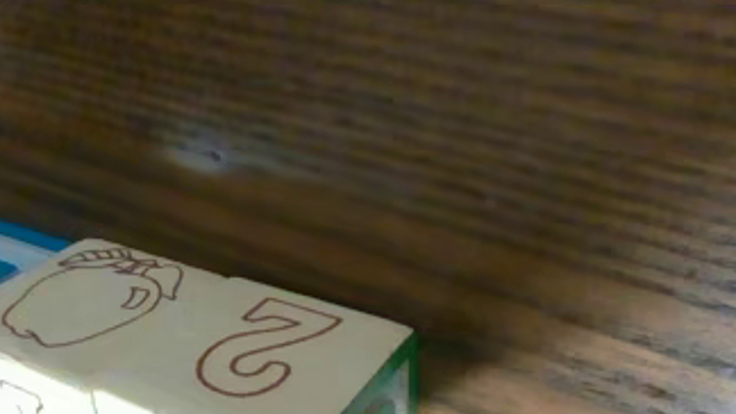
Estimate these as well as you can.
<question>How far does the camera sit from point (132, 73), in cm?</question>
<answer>~11 cm</answer>
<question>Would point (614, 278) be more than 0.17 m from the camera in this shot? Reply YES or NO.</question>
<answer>NO</answer>
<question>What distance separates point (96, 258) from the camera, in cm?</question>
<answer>~12 cm</answer>
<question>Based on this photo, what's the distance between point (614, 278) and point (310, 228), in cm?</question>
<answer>~4 cm</answer>
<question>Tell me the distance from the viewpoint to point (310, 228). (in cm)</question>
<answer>~10 cm</answer>
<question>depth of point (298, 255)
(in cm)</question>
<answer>~11 cm</answer>
